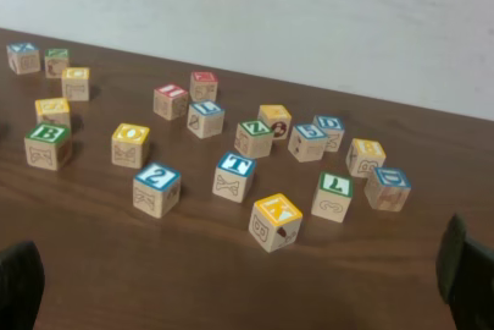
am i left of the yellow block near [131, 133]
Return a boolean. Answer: False
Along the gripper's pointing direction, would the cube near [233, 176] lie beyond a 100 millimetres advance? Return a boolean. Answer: True
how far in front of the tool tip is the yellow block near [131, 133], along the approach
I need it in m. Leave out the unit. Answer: 0.270
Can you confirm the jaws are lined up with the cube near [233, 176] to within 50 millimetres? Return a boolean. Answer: False
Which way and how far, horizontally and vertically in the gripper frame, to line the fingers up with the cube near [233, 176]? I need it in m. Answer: left by 0.004, down by 0.110
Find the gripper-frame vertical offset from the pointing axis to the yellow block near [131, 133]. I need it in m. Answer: down by 0.087
